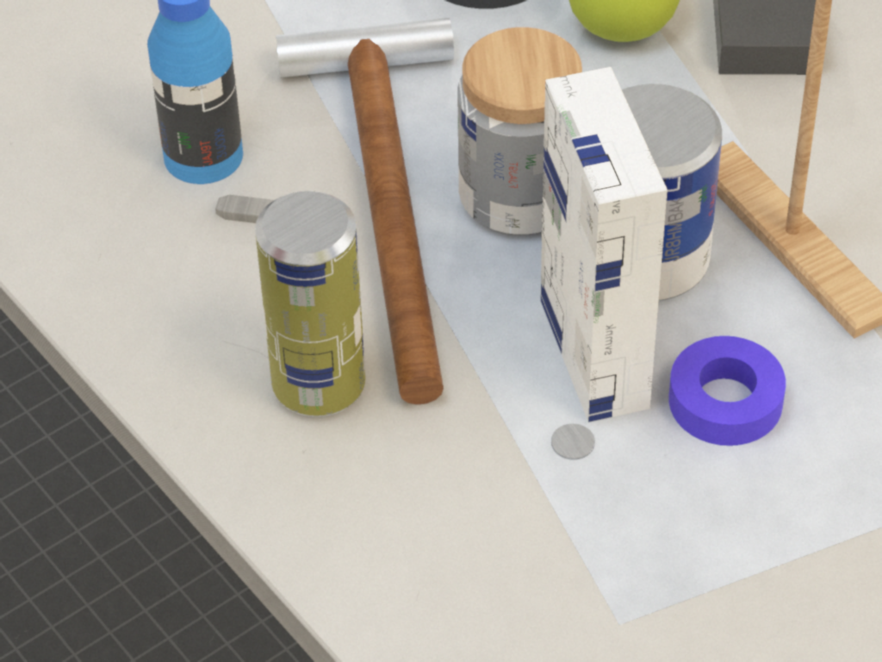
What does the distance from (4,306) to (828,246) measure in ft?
1.60

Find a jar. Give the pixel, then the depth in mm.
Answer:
(507, 124), 1376 mm

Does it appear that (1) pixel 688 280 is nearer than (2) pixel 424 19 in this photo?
Yes

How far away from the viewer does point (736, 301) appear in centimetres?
140.9

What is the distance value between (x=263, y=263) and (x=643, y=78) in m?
0.36

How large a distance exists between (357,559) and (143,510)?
122.4 centimetres

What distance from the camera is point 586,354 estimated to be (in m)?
1.32

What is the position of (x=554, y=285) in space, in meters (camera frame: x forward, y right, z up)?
(1.363, 0.064, 0.025)

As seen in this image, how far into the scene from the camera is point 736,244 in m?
1.44

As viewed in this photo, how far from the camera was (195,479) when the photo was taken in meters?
1.33

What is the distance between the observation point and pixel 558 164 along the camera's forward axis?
1288mm

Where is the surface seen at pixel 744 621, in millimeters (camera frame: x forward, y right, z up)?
(1265, 158, -151)

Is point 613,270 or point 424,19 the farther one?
point 424,19

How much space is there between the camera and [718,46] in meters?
1.53

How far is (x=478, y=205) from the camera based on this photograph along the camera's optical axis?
1433 mm

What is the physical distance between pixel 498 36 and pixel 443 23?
0.13m

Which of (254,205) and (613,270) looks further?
(254,205)

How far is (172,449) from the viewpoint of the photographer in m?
1.34
